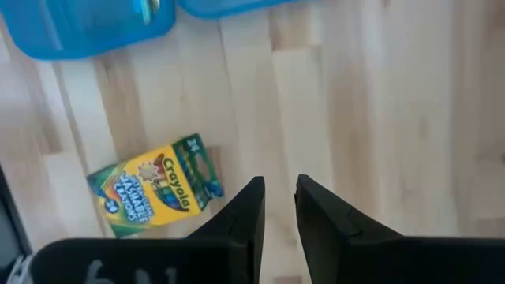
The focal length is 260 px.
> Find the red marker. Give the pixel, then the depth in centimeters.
This image doesn't seem to have a red marker in it.
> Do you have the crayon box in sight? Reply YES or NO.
YES
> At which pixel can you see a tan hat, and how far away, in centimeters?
I don't see the tan hat anywhere in the frame.
